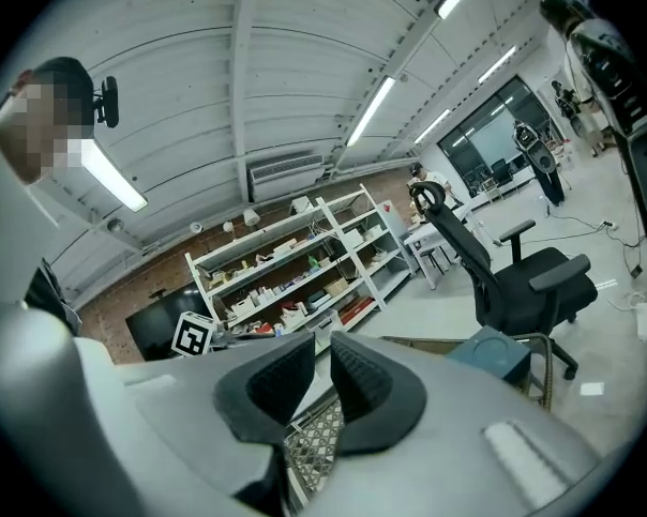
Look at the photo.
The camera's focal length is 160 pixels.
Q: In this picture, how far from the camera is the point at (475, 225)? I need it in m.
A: 1.5 m
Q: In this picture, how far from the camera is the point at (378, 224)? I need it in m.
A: 2.9 m
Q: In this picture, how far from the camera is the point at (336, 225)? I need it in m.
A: 2.3 m
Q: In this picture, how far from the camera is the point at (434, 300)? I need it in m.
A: 1.7 m
